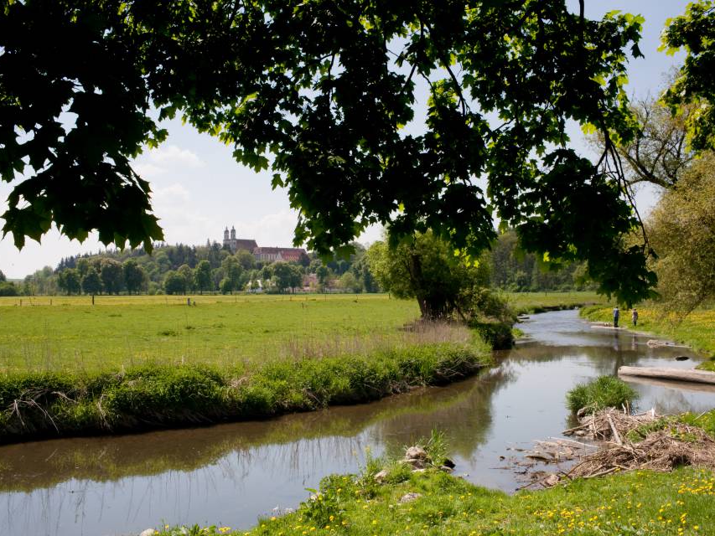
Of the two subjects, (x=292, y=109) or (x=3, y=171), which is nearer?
(x=3, y=171)

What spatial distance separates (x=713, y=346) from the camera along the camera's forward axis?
2514 centimetres

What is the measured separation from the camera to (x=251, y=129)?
599cm

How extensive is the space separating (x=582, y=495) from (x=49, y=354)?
1380cm

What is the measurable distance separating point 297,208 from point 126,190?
102 inches

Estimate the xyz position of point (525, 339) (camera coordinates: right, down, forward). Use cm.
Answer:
(1070, 457, 3418)

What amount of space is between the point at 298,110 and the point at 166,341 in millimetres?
23660

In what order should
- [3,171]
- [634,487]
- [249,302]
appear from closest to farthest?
[3,171]
[634,487]
[249,302]

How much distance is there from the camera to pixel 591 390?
1506 cm

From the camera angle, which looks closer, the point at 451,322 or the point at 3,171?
the point at 3,171

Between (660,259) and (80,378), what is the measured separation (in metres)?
20.4

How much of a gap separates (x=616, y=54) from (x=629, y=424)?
29.2 ft

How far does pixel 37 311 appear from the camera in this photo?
146 feet

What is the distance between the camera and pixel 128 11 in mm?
5689

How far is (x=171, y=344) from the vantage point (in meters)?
25.6

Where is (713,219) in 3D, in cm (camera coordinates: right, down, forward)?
(1272, -175, 1913)

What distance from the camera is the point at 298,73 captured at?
6122 millimetres

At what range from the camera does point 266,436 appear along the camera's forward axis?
44.4 ft

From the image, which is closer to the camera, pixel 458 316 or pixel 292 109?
pixel 292 109

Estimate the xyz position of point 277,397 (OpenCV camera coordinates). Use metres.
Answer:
(-2.30, 3.70, 15.31)

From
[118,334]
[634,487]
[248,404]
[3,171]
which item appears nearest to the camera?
[3,171]

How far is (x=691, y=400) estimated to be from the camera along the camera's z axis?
16.1m

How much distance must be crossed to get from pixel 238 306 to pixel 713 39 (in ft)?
174
